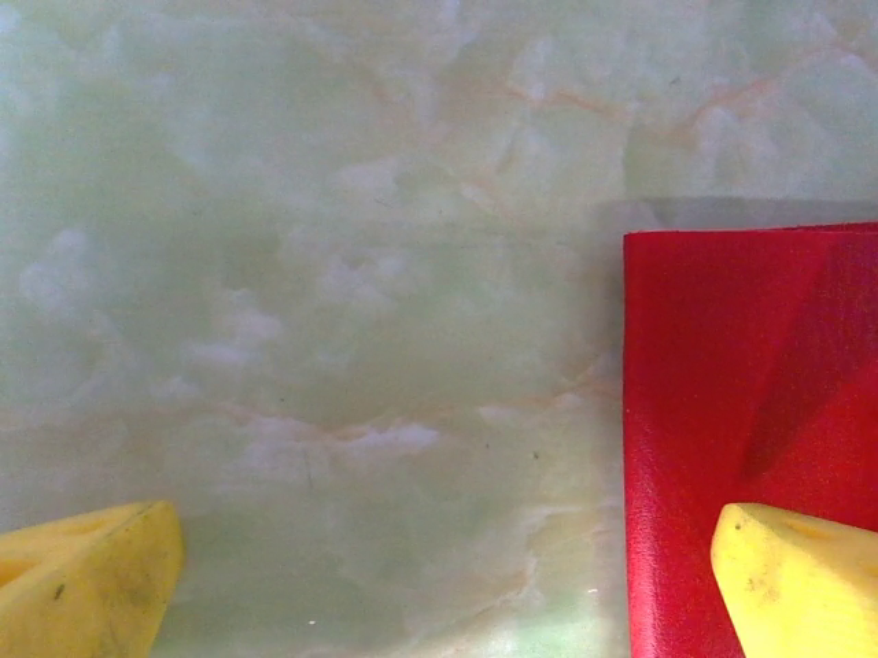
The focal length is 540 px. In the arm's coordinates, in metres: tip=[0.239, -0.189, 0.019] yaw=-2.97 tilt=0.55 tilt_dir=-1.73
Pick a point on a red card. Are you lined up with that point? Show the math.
Red card: at (751, 325)
Where the gripper would land: (437, 484)
Offset right in the image ~ 0.057 m
Offset up in the image ~ 0.031 m
Image right, in the arm's axes = (cos(yaw), sin(yaw)) = (cos(-2.97), sin(-2.97)) = (-0.985, -0.171)
Image up, in the arm's axes = (-sin(yaw), cos(yaw)) = (0.171, -0.985)
Move = offset right * image right + offset up * image up = 0.057 * (-0.985, -0.171) + 0.031 * (0.171, -0.985) = (-0.051, -0.040) m
New position = tip + move = (0.239, -0.189) + (-0.051, -0.040) = (0.188, -0.229) m
Length of the move = sqrt((-0.051)**2 + (-0.040)**2) = 0.065 m
Lined up (within 0.02 m)? 0.065 >= 0.02, so no
